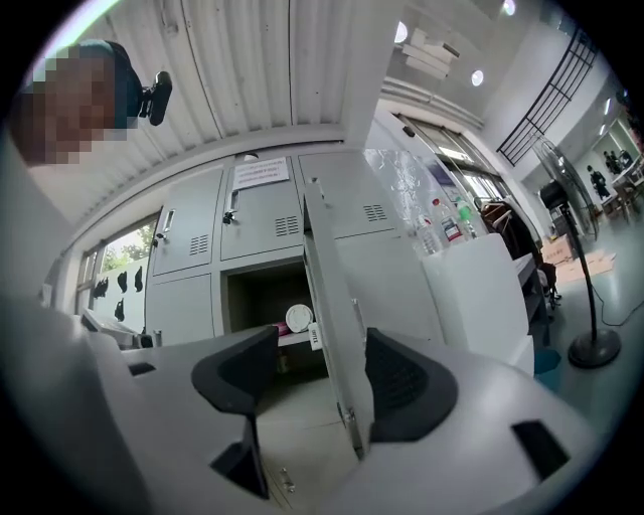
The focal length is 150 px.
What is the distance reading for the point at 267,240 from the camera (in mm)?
425

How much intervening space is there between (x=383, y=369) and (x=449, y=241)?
2.094 feet

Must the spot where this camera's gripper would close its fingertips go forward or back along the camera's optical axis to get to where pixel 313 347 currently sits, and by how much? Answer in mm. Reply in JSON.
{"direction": "forward", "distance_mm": 221}

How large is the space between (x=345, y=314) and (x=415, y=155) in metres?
2.05

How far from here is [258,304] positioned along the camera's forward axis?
69.4 cm

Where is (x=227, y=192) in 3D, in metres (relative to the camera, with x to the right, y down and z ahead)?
(-0.346, -0.229, 0.487)

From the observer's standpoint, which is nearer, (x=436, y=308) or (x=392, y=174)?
(x=436, y=308)

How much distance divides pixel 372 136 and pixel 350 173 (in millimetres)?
1504

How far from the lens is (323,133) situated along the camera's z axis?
125.3cm

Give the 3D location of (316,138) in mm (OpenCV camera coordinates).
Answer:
(-48, -1150, 1286)

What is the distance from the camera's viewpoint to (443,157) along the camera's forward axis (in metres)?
1.96

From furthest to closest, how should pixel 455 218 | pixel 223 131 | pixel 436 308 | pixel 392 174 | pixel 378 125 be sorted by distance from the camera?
pixel 378 125, pixel 223 131, pixel 392 174, pixel 455 218, pixel 436 308

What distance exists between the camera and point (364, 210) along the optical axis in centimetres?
48.5

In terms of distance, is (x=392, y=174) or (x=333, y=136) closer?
(x=392, y=174)

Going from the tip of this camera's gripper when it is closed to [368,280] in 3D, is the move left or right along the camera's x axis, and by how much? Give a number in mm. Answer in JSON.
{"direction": "right", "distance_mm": 136}

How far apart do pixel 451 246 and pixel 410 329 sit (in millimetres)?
288

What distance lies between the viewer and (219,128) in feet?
3.43

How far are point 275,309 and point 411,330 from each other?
0.58m

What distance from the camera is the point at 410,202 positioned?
1.804ft

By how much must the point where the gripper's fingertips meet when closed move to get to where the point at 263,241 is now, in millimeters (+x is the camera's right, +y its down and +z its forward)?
(-163, -89, 318)

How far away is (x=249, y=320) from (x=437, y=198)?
954 mm

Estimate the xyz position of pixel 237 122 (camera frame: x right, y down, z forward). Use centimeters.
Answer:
(-80.1, -127.1, 106.8)

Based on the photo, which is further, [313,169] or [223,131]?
[223,131]

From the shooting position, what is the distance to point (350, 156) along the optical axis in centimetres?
59.5

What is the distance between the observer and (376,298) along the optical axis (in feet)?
1.25

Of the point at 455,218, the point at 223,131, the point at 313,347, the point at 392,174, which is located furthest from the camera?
the point at 223,131

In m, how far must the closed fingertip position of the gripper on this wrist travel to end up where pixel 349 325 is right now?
0.04
